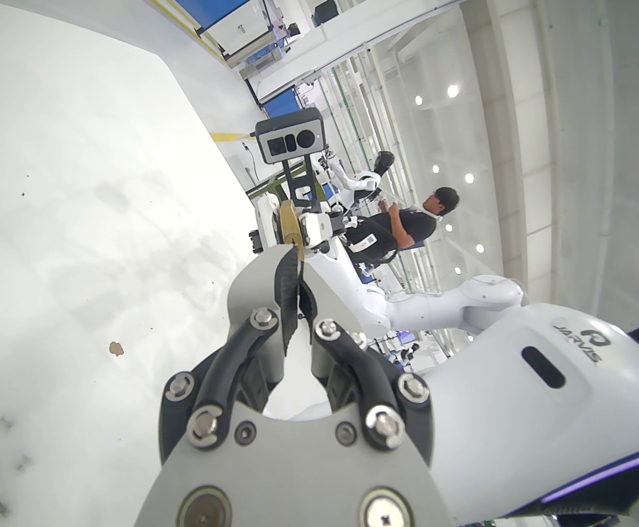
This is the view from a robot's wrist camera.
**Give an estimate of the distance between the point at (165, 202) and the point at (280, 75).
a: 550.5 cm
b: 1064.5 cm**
a

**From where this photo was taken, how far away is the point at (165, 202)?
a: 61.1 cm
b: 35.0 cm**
b

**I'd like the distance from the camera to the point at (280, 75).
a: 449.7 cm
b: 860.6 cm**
a

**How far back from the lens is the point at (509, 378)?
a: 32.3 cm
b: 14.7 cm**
a

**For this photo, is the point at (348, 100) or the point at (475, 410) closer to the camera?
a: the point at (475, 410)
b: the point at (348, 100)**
a

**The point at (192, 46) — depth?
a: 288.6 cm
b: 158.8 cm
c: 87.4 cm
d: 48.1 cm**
a

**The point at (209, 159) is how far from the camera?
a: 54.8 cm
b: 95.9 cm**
a

